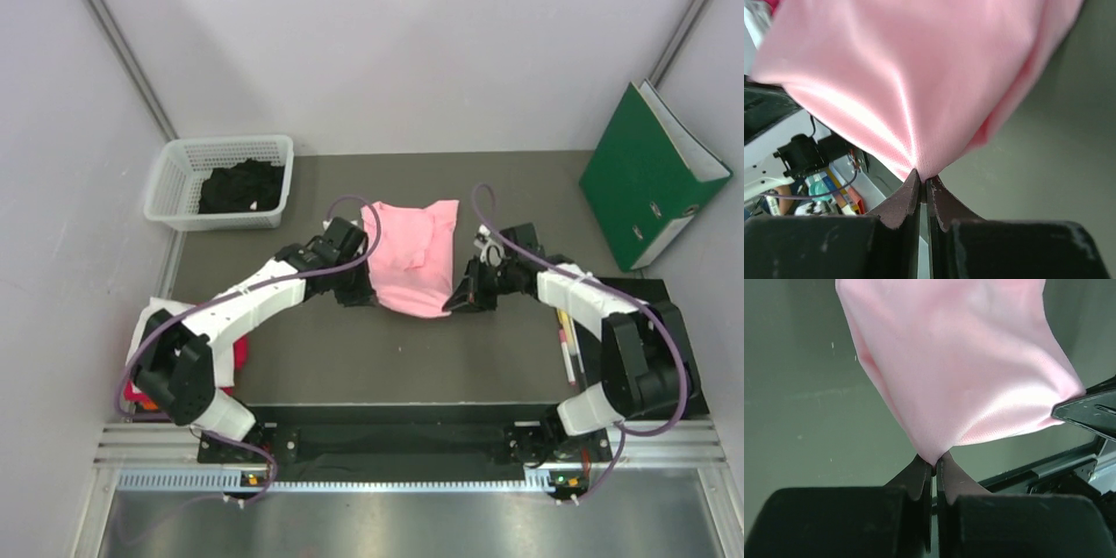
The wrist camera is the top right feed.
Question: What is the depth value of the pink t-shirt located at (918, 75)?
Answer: The pink t-shirt located at (918, 75) sits about 129 mm away.

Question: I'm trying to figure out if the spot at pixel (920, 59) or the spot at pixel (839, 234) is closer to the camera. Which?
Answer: the spot at pixel (839, 234)

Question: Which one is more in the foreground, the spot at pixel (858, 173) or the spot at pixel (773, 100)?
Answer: Pretty sure it's the spot at pixel (773, 100).

